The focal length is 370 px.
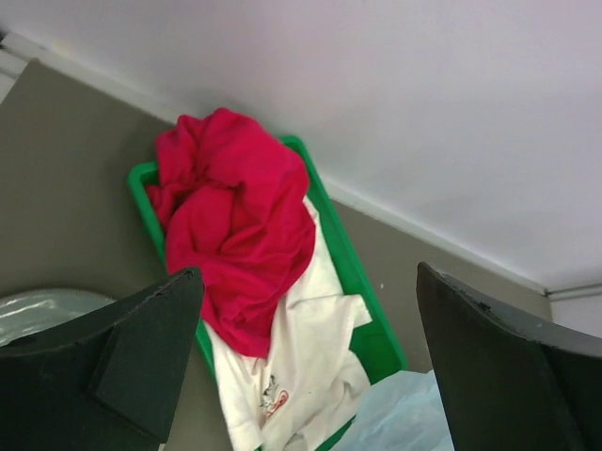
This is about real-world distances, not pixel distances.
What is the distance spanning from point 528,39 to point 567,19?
0.033 meters

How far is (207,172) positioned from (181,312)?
30.4cm

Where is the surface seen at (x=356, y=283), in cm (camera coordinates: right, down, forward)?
(7.2, 8.0, 51.8)

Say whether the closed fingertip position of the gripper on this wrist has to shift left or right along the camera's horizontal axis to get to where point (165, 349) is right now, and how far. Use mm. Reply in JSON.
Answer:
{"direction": "left", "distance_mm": 44}

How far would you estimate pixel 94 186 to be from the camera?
1.379 ft

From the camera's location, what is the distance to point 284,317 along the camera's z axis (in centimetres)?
44.6

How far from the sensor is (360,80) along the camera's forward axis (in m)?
0.436

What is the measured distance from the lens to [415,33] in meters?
0.374

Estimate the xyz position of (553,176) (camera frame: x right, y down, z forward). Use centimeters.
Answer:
(36.9, -7.4, 54.1)

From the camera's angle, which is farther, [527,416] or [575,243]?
[575,243]

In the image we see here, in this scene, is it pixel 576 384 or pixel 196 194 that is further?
pixel 196 194

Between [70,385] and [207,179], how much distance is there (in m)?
0.357

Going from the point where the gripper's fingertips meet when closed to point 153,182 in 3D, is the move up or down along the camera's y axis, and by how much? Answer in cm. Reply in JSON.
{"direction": "up", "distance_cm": 6.8}

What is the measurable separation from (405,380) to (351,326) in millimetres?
121

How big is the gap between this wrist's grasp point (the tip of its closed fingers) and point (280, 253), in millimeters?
308

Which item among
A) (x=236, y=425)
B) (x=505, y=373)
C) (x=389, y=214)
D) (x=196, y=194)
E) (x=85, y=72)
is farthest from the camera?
(x=389, y=214)

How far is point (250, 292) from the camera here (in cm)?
41.2

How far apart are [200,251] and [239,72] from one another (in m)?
0.225

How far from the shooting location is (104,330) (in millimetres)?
82

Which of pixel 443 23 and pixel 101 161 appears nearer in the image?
pixel 443 23

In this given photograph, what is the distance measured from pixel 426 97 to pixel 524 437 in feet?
1.419

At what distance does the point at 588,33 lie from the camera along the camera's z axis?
0.351 metres

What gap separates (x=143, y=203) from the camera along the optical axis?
38.3 cm

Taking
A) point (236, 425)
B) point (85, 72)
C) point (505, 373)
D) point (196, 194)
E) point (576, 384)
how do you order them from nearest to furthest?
point (576, 384) < point (505, 373) < point (236, 425) < point (196, 194) < point (85, 72)

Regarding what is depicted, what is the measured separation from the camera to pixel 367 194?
647mm

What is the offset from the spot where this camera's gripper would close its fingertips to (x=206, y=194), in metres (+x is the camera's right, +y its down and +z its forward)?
(-0.109, -0.053, 0.250)

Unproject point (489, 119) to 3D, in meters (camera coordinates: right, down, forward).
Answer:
(0.233, -0.135, 0.461)
